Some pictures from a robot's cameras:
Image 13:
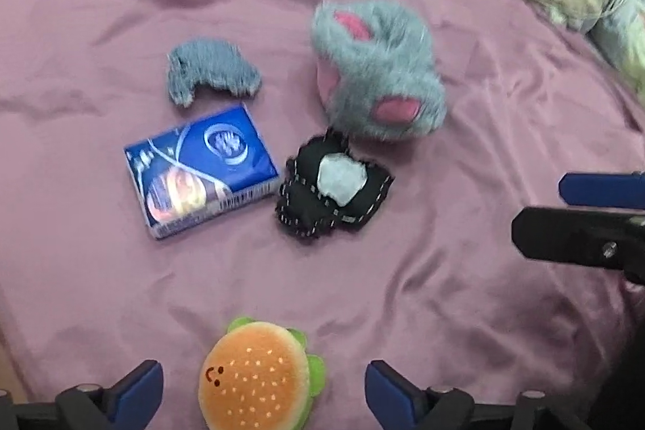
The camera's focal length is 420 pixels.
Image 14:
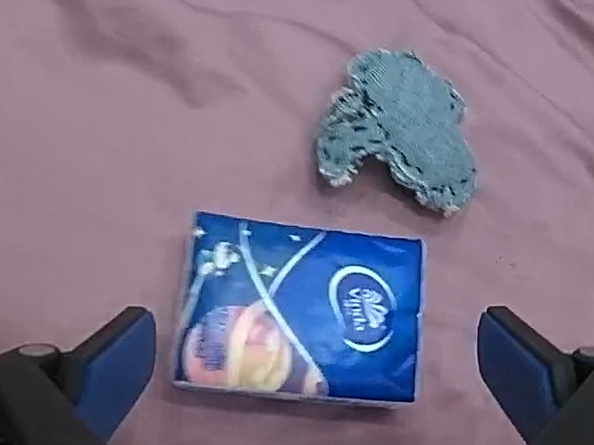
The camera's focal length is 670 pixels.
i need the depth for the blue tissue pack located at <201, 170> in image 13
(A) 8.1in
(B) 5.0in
A

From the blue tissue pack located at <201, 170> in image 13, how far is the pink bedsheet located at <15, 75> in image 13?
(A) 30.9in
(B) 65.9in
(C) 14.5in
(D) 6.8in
D

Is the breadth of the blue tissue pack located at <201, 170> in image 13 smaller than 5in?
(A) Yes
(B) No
A

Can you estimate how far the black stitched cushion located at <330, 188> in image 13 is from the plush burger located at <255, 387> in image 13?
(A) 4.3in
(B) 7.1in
A

